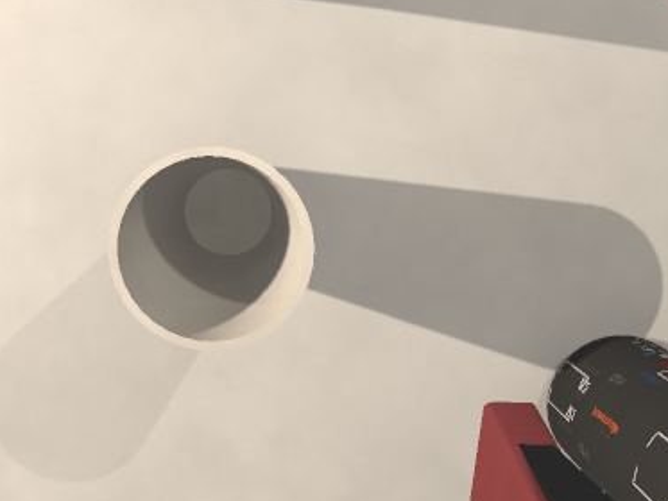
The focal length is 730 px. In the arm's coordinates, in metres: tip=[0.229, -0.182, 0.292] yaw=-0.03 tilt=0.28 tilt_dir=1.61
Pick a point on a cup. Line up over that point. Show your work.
Cup: pixel (210, 247)
Going straight down, the gripper lands at: (240, 240)
Gap right in the image ≈ -0.014 m
Gap up in the image ≈ -0.003 m
Image right, in the arm's axes = (cos(yaw), sin(yaw)) = (cos(-0.03), sin(-0.03)) = (1.000, -0.030)
Image up, in the arm's axes = (-sin(yaw), cos(yaw)) = (0.030, 1.000)
Move = gap right × image right + gap up × image up = -0.014 × (1.000, -0.030) + (-0.003) × (0.030, 1.000) = (-0.014, -0.003) m
Goal = tip + move = (0.229, -0.182) + (-0.014, -0.003) = (0.215, -0.185) m
Length of the move = √((-0.014)² + (-0.003)²) = 0.014 m
Lined up to begin with (within 0.02 m)? 0.014 < 0.02, so yes
